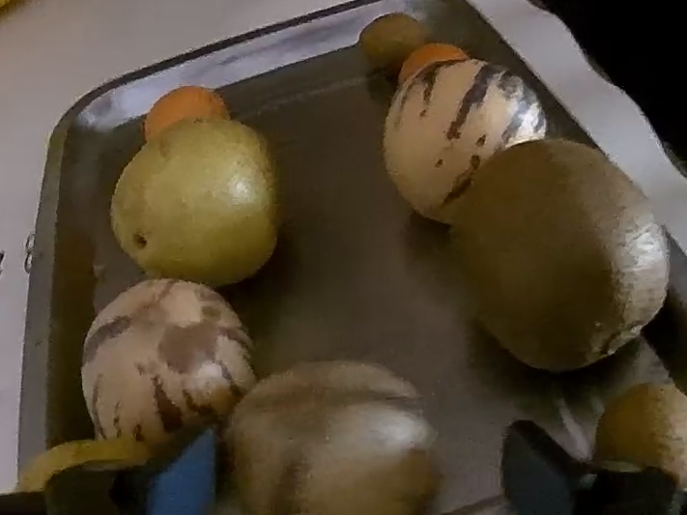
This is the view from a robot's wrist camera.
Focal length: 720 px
What's the large brown fruit at pixel (556,239)'s width (cm)?
5.3

How far is the large brown fruit at pixel (556,239) from the metal tray at pixel (357,277) (cm)?
7.9

